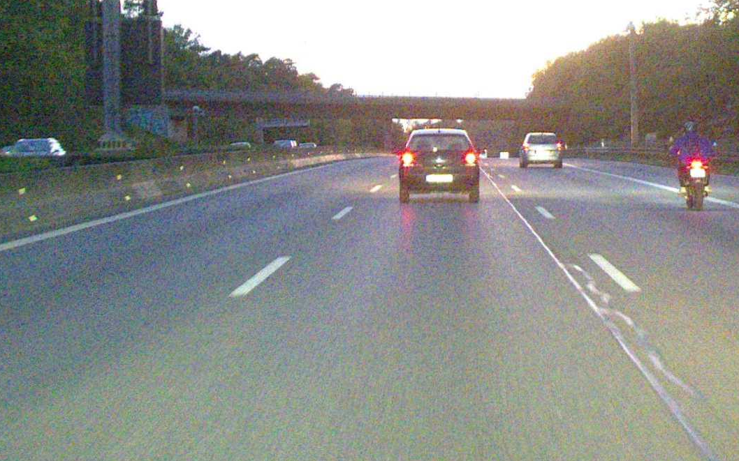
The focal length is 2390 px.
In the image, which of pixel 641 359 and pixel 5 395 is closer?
pixel 5 395

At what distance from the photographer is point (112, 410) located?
492 inches

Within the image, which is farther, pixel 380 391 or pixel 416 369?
pixel 416 369

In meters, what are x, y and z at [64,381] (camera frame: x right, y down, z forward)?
(-1.76, 0.87, 13.93)

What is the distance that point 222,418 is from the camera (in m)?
12.1

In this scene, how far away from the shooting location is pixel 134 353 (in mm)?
15569

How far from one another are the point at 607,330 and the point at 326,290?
4340 millimetres

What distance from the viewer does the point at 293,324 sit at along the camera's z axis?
17.5 meters

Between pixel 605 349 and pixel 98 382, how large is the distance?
11.7 feet

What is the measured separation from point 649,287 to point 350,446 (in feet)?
35.1

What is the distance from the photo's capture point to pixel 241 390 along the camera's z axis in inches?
528

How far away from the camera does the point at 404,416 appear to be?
1222 cm

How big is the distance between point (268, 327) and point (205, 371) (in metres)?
3.07

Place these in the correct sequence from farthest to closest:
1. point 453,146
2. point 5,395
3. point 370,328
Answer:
point 453,146
point 370,328
point 5,395

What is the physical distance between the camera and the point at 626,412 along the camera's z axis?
1237cm

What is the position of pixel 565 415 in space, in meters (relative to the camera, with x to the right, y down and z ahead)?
(1.00, 0.94, 12.19)

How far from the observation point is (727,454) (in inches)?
422

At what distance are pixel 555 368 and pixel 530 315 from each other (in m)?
3.81

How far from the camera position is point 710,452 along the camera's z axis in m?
10.9

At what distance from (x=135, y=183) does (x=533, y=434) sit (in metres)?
34.2

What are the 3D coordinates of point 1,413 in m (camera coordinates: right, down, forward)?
(-1.89, 0.93, 12.39)

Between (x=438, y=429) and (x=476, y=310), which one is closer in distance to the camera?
(x=438, y=429)

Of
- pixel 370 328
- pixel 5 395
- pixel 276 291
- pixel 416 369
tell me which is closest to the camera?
pixel 5 395
